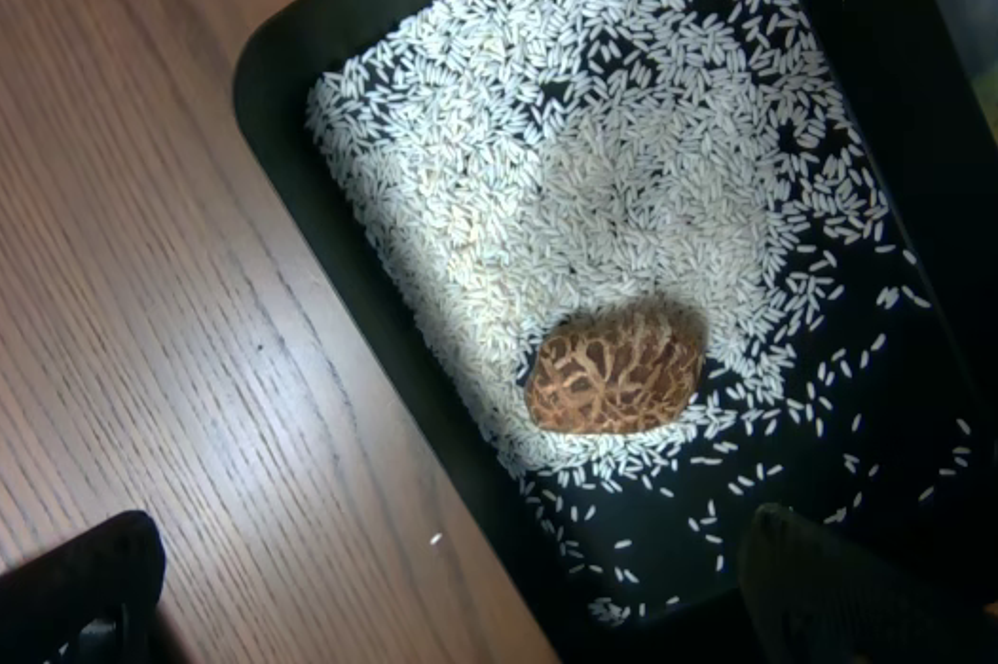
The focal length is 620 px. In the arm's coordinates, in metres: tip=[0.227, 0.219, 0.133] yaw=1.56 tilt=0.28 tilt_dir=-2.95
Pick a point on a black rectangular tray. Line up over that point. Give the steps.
Black rectangular tray: at (976, 547)
Where the gripper would land: (471, 348)
Offset right in the image ≈ 0.186 m
Offset up in the image ≈ -0.067 m
Image right, in the arm's axes = (cos(yaw), sin(yaw)) = (cos(1.56), sin(1.56)) = (0.011, 1.000)
Image up, in the arm's axes = (-sin(yaw), cos(yaw)) = (-1.000, 0.011)
Move = offset right × image right + offset up × image up = 0.186 × (0.011, 1.000) + (-0.067) × (-1.000, 0.011) = (0.069, 0.185) m
Target = tip + move = (0.227, 0.219) + (0.069, 0.185) = (0.296, 0.404) m
Distance to move = √(0.069² + 0.185²) = 0.197 m
Already lined up (within 0.02 m)? 0.197 ≥ 0.02, so no
